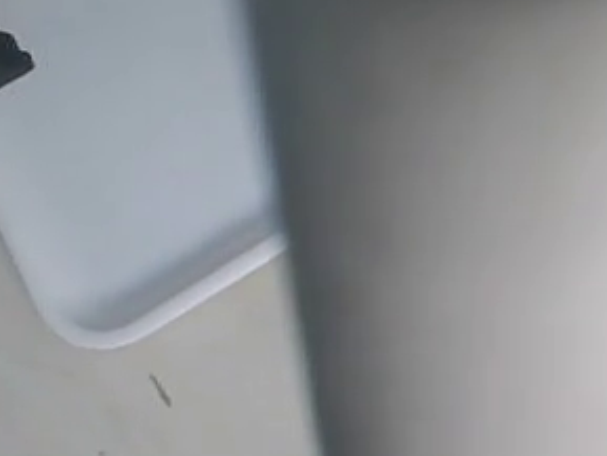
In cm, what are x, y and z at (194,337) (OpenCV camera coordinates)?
(-3.9, 3.9, 38.1)

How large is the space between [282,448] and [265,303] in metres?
0.051

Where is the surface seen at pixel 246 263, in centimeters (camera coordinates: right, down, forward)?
(-2.0, 1.3, 37.2)

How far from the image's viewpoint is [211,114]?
384mm

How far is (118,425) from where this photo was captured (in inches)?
15.34

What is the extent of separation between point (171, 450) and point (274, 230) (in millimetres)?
87

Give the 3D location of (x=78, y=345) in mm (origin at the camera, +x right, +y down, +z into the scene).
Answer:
(-82, 43, 396)

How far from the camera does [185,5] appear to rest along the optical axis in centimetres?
39.1

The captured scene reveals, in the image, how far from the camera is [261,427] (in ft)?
1.212

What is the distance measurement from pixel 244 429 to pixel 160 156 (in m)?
0.104

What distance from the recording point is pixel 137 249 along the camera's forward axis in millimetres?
390

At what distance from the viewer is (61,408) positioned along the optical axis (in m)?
0.398

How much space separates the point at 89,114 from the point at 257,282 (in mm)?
93

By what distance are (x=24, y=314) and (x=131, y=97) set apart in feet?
0.297

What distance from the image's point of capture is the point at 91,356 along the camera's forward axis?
395mm

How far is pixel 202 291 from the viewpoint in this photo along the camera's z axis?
379 millimetres

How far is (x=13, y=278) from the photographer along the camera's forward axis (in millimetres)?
409
